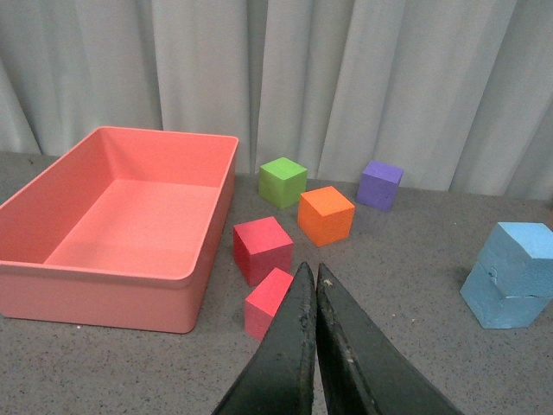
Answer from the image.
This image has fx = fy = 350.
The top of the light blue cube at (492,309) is 0.054 meters above the table.
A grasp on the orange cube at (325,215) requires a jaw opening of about 0.092 meters.
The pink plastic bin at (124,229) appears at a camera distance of 0.530 meters.
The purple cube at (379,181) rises 0.065 meters from the table.
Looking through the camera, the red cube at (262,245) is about 0.429 meters away.
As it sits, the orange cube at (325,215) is 0.062 meters tall.
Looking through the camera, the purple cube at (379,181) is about 0.593 meters away.
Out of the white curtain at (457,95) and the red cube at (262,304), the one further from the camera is the white curtain.
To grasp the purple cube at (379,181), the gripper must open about 0.064 meters.
